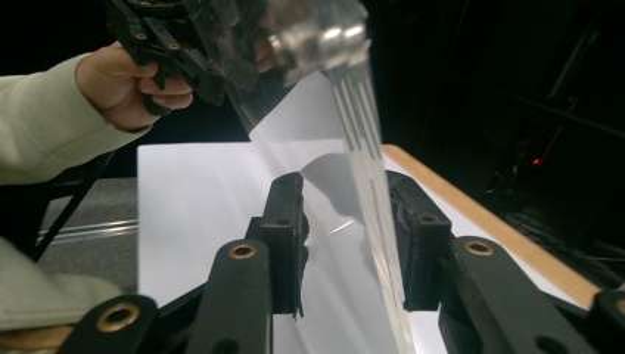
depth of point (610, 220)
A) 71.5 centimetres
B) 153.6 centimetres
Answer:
B
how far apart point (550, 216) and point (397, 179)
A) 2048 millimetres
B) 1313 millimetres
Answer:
A
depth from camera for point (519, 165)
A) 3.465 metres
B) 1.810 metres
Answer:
B
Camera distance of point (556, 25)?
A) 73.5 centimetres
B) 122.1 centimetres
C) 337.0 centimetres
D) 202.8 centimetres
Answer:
B
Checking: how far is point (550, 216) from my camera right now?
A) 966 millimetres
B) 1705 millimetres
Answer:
B
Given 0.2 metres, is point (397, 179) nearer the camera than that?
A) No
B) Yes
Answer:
B
